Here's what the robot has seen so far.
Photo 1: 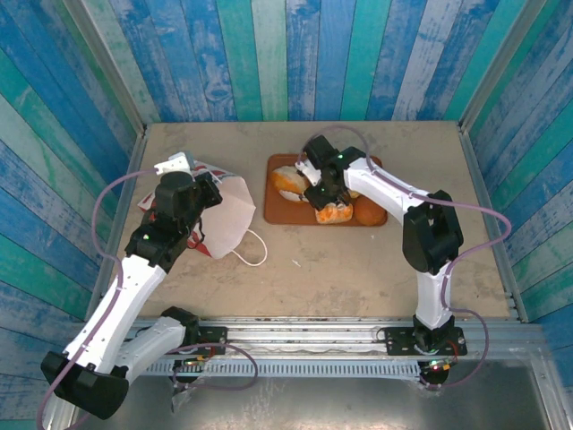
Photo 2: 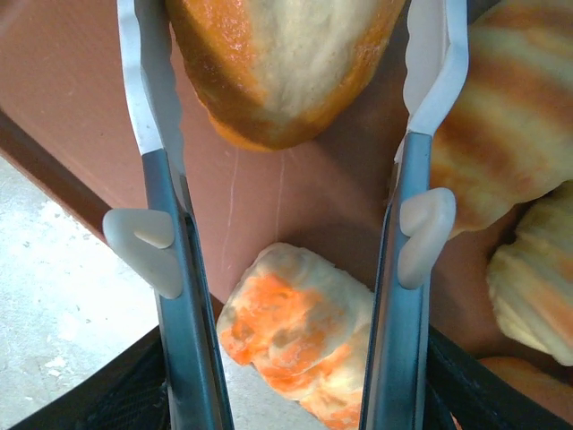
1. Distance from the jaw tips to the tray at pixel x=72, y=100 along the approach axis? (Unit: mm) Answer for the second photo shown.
Approx. 94 mm.
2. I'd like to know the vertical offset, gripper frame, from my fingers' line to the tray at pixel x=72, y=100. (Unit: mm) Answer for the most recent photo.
It's 45 mm up.
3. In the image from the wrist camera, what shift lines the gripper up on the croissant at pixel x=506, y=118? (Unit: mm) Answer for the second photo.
78 mm right and 45 mm up in the gripper's frame.
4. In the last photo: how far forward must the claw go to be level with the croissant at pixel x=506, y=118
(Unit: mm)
Around 60 mm to go.
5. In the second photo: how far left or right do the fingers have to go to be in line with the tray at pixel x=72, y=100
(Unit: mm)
Should be 101 mm left.
